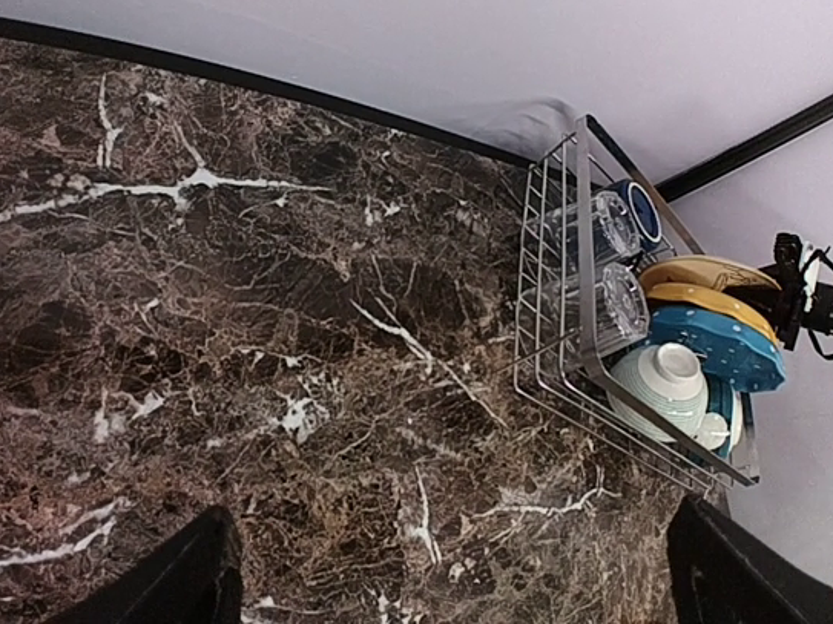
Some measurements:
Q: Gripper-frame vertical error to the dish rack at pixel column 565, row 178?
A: Down 1.8 in
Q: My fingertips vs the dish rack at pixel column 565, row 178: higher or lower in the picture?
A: Lower
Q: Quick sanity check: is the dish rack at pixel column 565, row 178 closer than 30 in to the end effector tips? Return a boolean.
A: True
